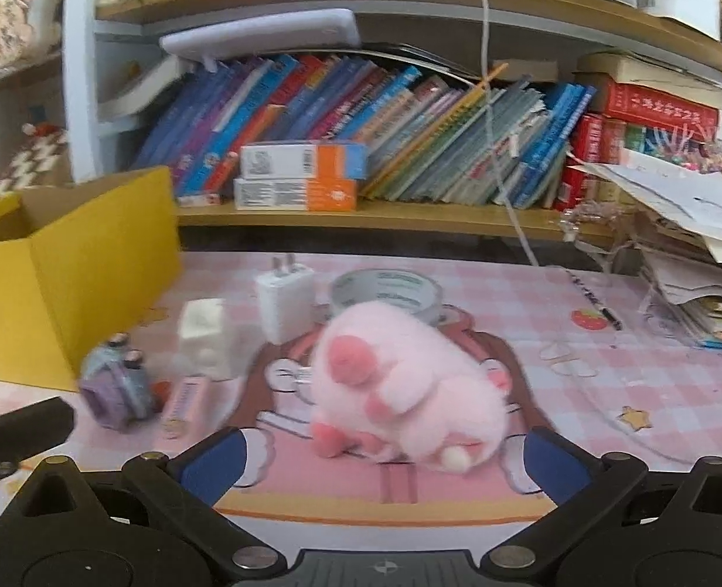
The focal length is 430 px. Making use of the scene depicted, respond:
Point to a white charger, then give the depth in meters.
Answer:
(283, 299), 0.322 meters

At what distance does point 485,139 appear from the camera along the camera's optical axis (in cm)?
52.2

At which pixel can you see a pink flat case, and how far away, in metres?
(184, 404), 0.245 metres

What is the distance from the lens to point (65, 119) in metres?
0.742

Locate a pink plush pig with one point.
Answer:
[404, 387]

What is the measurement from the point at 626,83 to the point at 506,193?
9.39 inches

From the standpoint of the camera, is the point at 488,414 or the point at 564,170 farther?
the point at 564,170

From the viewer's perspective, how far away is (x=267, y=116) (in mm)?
530

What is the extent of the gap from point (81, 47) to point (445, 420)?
585 millimetres

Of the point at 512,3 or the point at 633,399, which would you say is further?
the point at 512,3

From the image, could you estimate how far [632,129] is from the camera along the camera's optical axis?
545mm

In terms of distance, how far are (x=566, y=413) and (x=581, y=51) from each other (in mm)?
593

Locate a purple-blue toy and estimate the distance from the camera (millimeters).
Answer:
[116, 384], 230 millimeters

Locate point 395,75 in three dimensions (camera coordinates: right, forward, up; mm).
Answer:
(39, 490, 269)

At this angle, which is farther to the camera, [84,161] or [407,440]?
[84,161]

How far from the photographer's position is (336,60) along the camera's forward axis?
0.497 meters

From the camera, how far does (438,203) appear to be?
56.3cm

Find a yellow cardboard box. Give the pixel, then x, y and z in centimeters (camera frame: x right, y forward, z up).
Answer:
(75, 264), at (-20.7, 26.8, 2.5)

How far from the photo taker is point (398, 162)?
0.541 metres

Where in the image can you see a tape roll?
[386,290]

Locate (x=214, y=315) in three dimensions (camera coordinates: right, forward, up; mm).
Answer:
(-103, 296, -15)

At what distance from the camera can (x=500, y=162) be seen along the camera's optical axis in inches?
21.06

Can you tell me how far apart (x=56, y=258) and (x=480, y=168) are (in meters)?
0.486
